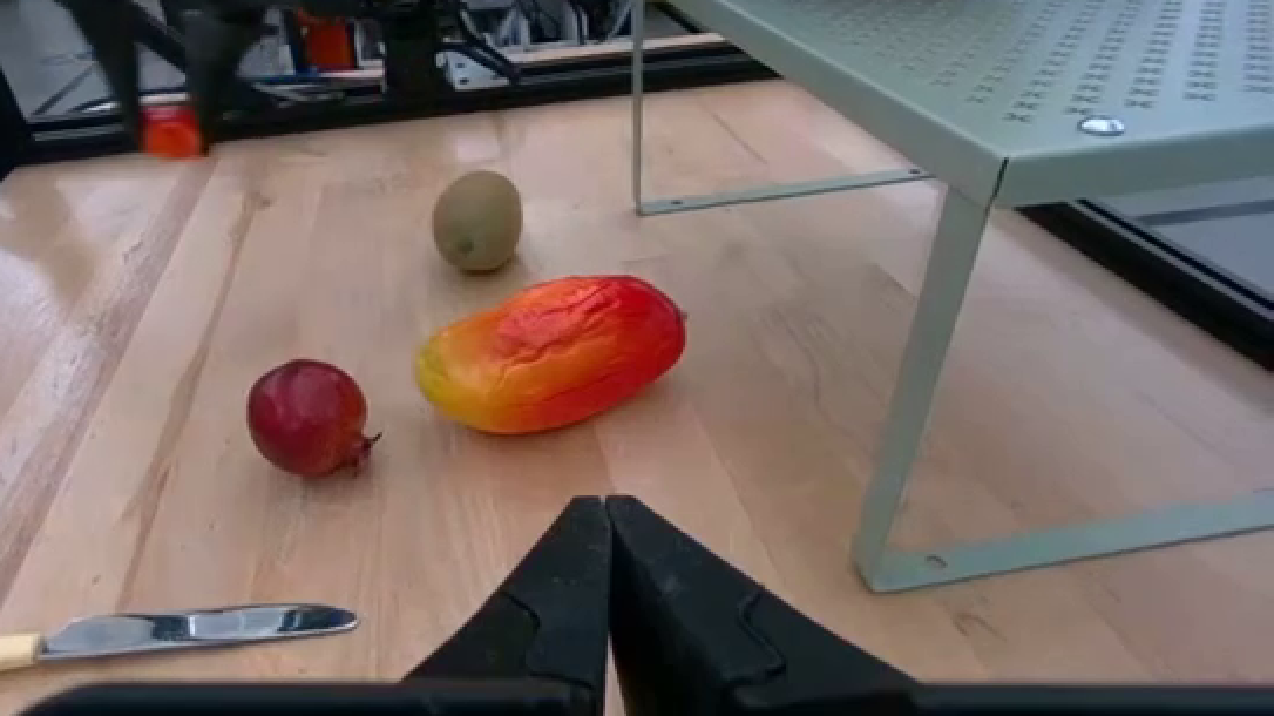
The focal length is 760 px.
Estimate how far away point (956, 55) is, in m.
0.23
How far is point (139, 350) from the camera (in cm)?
41.6
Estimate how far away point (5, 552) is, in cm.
30.3
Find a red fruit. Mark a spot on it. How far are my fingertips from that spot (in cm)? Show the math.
Where the fingertips would meet: pixel (602, 522), depth: about 10.9 cm
Red fruit: pixel (306, 404), depth: about 30.5 cm
Ahead = object depth - fingertip depth = 30.5 - 10.9 = 19.6 cm
Right of the fingertips: about -10.0 cm
Down from the fingertips: about -1.4 cm
Distance = sqrt(ahead^2 + right^2 + down^2) = sqrt(19.6^2 + (-10.0)^2 + (-1.4)^2) = 22.0 cm
